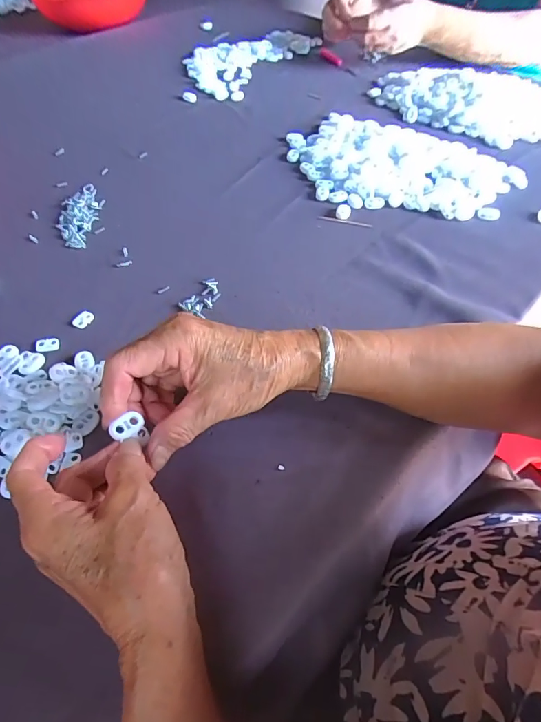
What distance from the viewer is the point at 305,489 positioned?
0.980 feet

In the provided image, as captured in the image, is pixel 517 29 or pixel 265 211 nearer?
pixel 265 211

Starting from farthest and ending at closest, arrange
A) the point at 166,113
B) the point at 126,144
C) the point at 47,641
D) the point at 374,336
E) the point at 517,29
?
the point at 517,29
the point at 166,113
the point at 126,144
the point at 374,336
the point at 47,641

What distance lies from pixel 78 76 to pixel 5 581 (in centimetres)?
75.6

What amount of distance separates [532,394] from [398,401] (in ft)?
0.289

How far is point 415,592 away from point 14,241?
1.617 ft

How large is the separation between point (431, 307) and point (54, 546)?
370 millimetres

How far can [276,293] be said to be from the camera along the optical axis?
428mm

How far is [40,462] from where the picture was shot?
0.241 meters

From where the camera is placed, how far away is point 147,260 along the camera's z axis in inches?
17.51

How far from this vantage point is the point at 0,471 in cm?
29.0

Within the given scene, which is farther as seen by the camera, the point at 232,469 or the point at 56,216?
the point at 56,216

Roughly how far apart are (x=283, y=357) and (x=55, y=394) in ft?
0.582

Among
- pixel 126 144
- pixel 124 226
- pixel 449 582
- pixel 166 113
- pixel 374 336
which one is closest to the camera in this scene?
pixel 449 582

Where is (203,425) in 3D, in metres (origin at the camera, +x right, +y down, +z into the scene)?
(-0.042, 0.042, 0.268)

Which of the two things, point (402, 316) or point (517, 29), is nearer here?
point (402, 316)

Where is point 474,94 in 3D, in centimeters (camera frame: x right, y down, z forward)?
(29.1, -37.7, 67.5)

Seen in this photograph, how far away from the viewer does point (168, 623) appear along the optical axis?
0.180 meters

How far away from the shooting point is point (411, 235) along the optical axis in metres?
0.491

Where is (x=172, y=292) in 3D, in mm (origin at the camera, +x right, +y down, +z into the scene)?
(-95, -64, 420)

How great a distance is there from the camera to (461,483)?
379 mm

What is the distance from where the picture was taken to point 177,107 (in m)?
0.686

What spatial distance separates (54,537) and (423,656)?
0.215 meters
